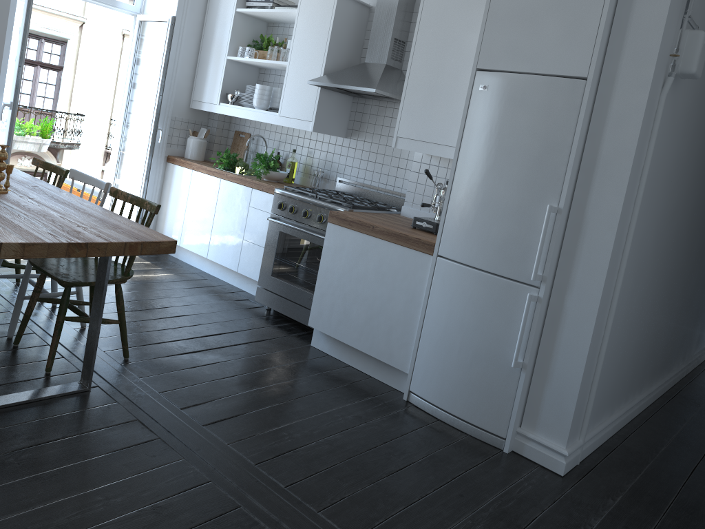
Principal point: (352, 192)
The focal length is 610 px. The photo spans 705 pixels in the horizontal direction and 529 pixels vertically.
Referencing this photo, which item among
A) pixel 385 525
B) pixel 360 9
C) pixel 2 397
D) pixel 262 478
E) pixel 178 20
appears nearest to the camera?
pixel 385 525

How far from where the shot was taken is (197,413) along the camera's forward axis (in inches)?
107

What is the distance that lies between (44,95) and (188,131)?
28.7ft

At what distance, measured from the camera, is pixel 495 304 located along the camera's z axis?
9.74 feet

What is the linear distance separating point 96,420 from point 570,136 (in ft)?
7.88

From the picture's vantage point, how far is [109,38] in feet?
43.3

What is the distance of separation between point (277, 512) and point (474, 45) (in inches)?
102

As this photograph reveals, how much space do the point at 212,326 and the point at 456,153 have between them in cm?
190

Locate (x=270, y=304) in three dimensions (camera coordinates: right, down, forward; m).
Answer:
(-0.58, 0.79, 4.28)

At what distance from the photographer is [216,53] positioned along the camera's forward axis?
5.29m

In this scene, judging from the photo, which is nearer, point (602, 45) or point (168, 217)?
point (602, 45)

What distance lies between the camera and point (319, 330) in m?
3.73

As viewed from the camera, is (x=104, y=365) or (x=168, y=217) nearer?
(x=104, y=365)

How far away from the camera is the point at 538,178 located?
2.87 meters

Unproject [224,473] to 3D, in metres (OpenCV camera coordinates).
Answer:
(-0.48, 1.06, 2.29)

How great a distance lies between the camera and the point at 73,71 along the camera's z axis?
1286 centimetres

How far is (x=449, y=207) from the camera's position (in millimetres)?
3188

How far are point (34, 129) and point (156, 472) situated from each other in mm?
4865

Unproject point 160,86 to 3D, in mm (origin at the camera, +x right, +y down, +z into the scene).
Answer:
(-1629, -898, 5151)

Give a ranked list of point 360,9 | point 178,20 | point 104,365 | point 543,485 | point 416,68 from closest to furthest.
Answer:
point 543,485
point 104,365
point 416,68
point 360,9
point 178,20

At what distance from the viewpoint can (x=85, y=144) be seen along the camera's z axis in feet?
43.6

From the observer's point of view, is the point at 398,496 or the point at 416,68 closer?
the point at 398,496

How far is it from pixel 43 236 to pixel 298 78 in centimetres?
257
